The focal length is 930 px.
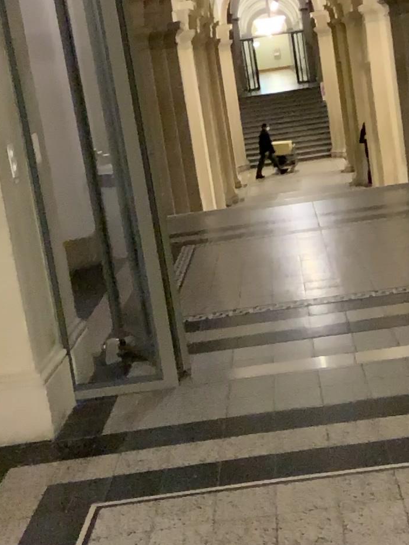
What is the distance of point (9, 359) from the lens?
3966 mm

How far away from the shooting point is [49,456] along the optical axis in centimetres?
377

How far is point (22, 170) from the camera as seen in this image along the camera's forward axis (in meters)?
4.01

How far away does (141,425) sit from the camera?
3.94 m

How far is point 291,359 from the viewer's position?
443cm

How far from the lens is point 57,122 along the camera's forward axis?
4753mm

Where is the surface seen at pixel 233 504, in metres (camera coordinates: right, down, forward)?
(0.10, 0.76, 3.13)

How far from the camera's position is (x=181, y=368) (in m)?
4.52

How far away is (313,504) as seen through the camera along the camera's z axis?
9.97 ft

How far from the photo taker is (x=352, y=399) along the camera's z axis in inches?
151
